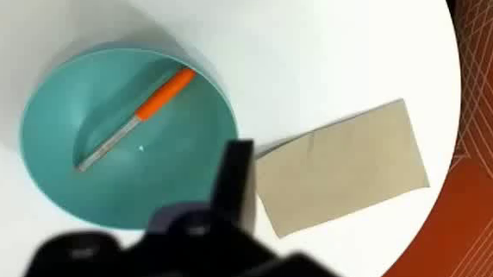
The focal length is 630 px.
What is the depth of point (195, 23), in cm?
54.4
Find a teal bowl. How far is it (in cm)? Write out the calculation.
Pixel: (156, 173)
Endpoints: (88, 220), (160, 53)
Apparent span = sqrt((160 - 88)^2 + (220 - 53)^2) = 182 px
Physical span ≈ 15.8 cm
Depth = focal length * physical span / apparent span = 630 * 15.8 / 182 = 54.7 cm
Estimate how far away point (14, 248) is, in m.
0.62
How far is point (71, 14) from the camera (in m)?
0.52
